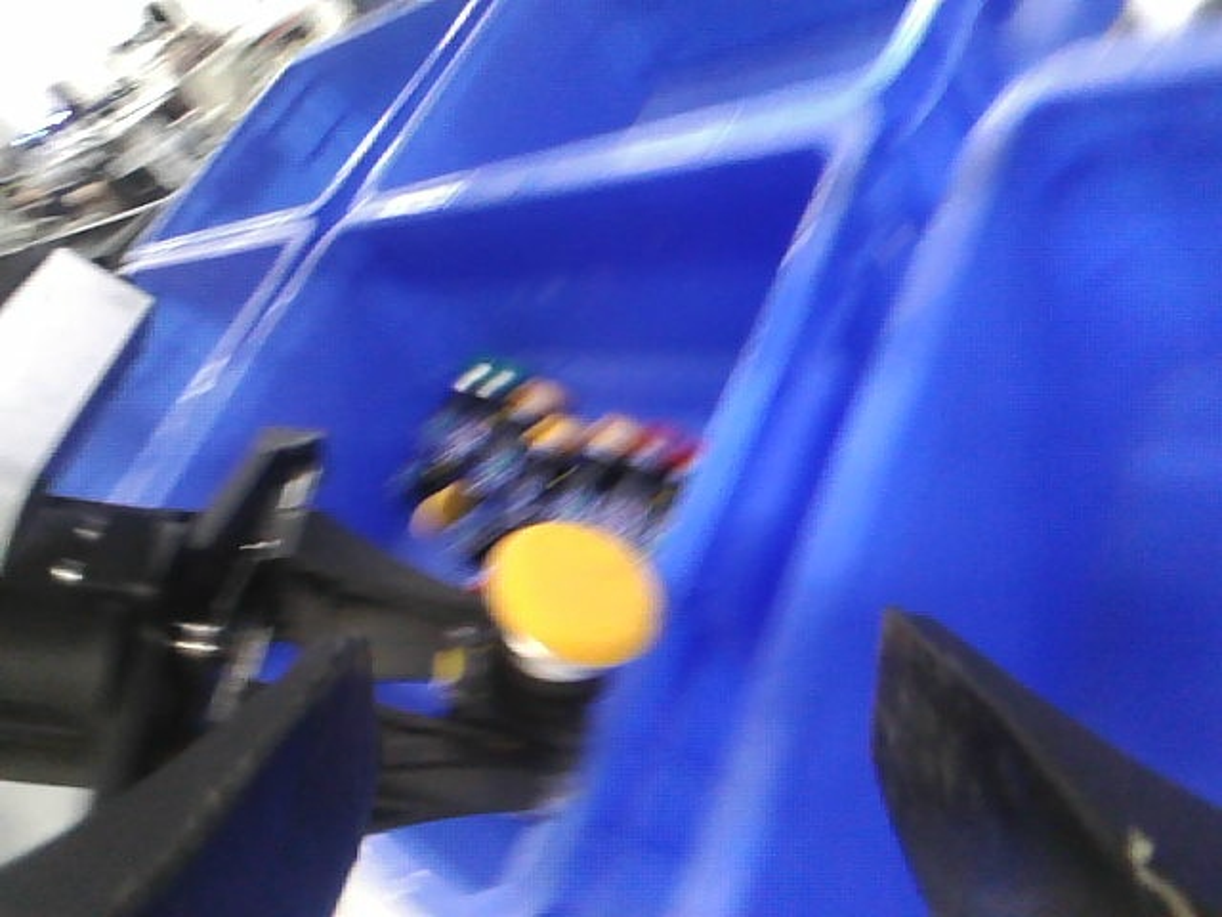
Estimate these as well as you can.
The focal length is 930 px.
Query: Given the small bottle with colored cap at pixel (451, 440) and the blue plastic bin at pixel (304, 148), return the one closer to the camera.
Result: small bottle with colored cap
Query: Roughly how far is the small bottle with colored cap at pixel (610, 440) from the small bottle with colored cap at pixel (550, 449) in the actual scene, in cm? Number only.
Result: 4.9
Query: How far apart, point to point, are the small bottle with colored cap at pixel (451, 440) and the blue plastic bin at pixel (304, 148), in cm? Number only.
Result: 42.7
